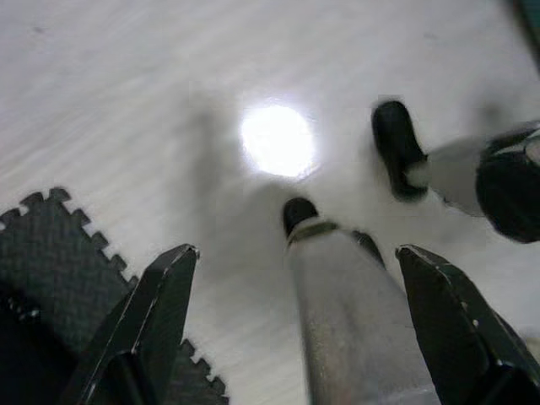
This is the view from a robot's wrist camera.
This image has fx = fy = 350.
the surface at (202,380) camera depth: 68 cm.
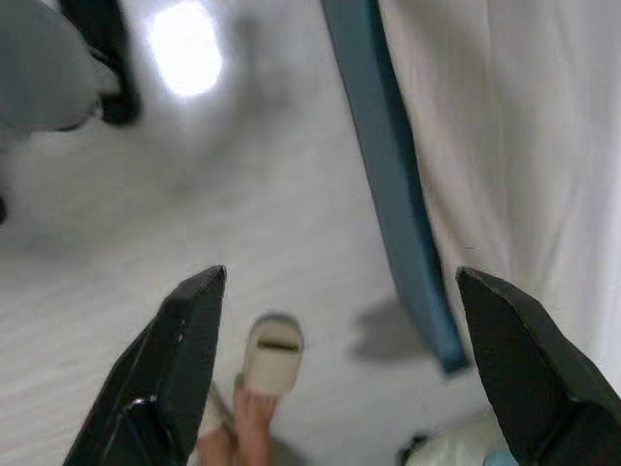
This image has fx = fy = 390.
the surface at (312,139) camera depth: 60 cm.
